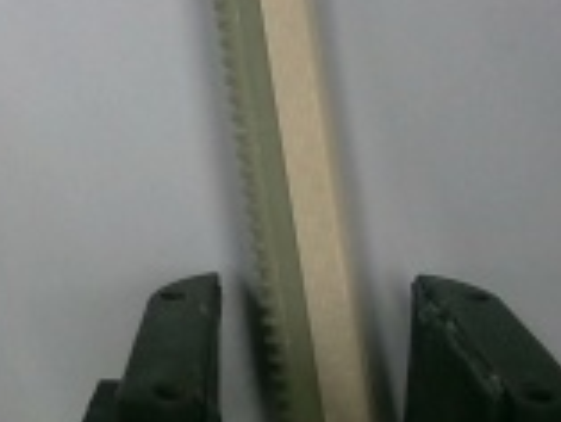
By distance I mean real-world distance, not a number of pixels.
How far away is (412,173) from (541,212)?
0.053ft

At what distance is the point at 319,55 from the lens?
0.093 metres

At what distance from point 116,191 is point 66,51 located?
0.057ft

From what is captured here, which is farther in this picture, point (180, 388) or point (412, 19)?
point (412, 19)

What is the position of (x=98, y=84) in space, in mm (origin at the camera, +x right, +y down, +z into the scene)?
(-22, -15, 94)

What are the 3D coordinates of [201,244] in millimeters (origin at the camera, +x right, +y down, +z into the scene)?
(-10, 4, 94)

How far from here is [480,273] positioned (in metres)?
0.095

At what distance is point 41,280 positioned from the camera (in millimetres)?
94

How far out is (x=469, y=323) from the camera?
8.2 cm

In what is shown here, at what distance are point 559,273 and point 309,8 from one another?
0.142ft

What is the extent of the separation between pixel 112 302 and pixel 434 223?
0.040 metres

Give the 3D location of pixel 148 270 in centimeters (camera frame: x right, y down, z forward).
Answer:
(-1.6, 0.7, 9.4)

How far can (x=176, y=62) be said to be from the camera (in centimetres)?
9.4

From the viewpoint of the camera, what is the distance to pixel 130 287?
9.4 cm

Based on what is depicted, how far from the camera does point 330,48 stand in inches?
3.67

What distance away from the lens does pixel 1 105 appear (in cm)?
9.4

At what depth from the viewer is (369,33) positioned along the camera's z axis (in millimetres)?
94

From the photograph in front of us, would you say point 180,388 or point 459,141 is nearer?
point 180,388

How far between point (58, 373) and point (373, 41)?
5.5 centimetres

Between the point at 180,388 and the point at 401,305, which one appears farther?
the point at 401,305
